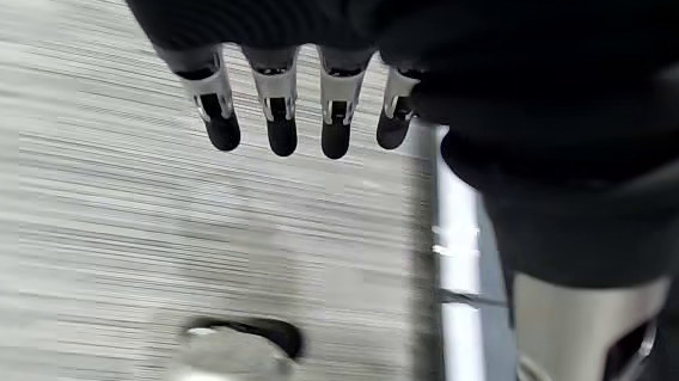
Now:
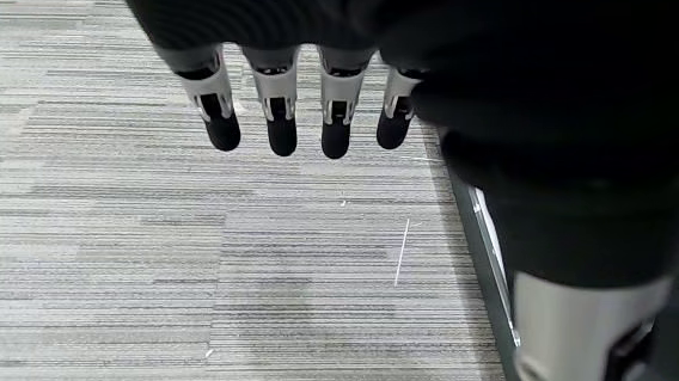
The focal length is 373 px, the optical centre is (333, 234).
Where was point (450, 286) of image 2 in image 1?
hidden
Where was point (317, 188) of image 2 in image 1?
out of view
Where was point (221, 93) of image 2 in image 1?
on the gripper
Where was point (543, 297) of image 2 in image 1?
on the gripper
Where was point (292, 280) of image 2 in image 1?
hidden
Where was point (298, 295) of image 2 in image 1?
hidden
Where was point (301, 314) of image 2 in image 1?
hidden
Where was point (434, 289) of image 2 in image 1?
hidden
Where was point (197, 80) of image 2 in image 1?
on the gripper
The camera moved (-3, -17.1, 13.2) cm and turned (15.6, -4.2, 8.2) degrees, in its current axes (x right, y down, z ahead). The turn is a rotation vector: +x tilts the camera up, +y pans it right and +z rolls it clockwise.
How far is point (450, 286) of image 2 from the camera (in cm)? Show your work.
Match in image 1: hidden, so can't triangulate
Depth by eye ≈ 64.4 cm
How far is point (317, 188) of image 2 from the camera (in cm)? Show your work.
Match in image 1: out of view, so can't triangulate
Depth by eye ≈ 73.3 cm
